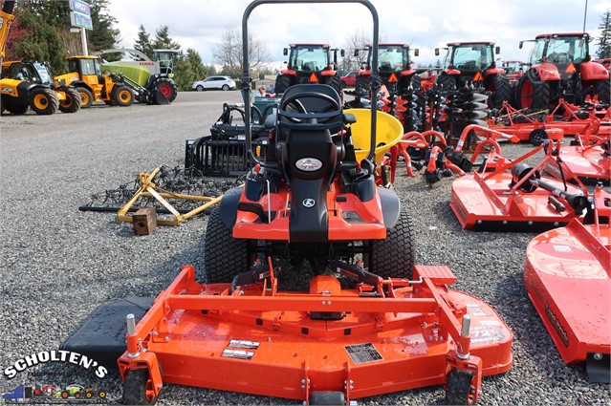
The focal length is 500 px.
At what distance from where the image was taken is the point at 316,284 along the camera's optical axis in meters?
2.99

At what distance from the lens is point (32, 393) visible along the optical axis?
2537 mm

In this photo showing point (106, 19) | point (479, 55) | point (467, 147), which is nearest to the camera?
point (467, 147)

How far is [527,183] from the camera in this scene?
5.20m

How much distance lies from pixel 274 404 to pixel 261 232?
0.96 metres

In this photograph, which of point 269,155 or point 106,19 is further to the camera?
point 106,19

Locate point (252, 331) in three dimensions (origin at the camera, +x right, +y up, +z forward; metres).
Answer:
(-0.29, -0.70, 2.69)

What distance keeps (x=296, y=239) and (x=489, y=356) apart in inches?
47.5

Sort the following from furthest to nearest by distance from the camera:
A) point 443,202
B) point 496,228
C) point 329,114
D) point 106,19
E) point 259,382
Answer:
point 106,19, point 443,202, point 496,228, point 329,114, point 259,382

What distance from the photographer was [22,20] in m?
28.5

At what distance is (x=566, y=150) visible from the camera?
7477mm

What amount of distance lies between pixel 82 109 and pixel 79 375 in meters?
19.9

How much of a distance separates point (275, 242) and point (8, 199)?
5.05 metres

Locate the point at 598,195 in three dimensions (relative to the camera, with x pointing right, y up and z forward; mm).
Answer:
(2753, 72, 4668)

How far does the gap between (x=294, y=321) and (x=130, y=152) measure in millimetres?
8377

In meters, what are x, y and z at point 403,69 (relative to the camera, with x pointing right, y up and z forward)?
(2.71, 3.69, 13.66)

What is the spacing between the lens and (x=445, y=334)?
2545 millimetres

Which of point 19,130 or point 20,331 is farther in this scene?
point 19,130

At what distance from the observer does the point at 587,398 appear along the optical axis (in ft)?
8.07

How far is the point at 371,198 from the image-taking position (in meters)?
3.24

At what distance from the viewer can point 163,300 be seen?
2586mm

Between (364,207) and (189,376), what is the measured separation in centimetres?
145

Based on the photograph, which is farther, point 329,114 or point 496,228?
point 496,228
